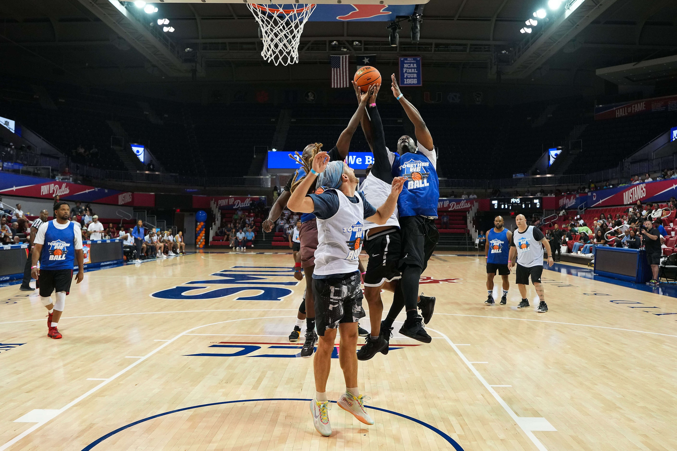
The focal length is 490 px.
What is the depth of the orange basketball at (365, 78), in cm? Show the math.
Edges: (356, 83), (379, 73)
Physical size ≈ 23.2 cm
Apparent size = sqrt((379 - 356)^2 + (83 - 73)^2) = 25 px
Depth = focal length * physical size / apparent size = 490 * 23.2 / 25 = 454.7 cm
